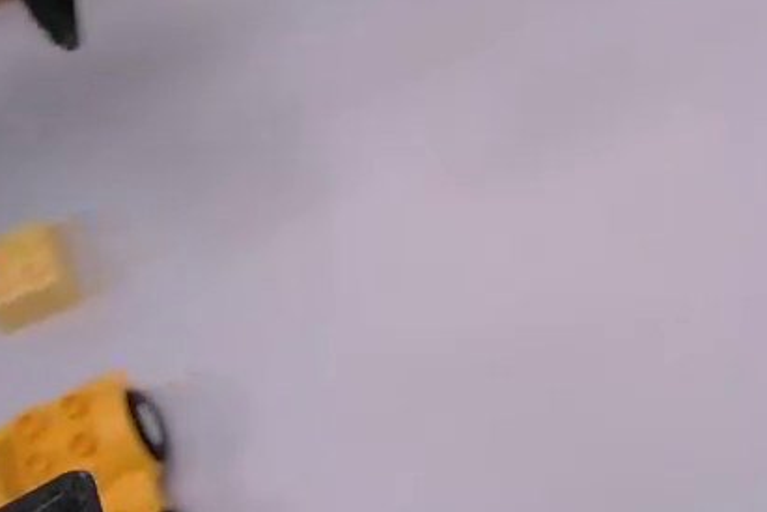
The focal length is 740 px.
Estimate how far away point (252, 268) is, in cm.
31.7
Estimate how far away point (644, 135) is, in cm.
34.9
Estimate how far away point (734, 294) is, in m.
0.298
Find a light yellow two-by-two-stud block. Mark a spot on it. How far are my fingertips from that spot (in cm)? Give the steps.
Where the fingertips would meet: at (463, 511), depth ~ 9.5 cm
Light yellow two-by-two-stud block: at (27, 281), depth ~ 29.5 cm
Ahead = object depth - fingertip depth = 29.5 - 9.5 = 20.0 cm
Right of the fingertips ~ -17.6 cm
Down from the fingertips ~ -1.9 cm
Distance = sqrt(ahead**2 + right**2 + down**2) = sqrt(20.0**2 + (-17.6)**2 + (-1.9)**2) = 26.7 cm
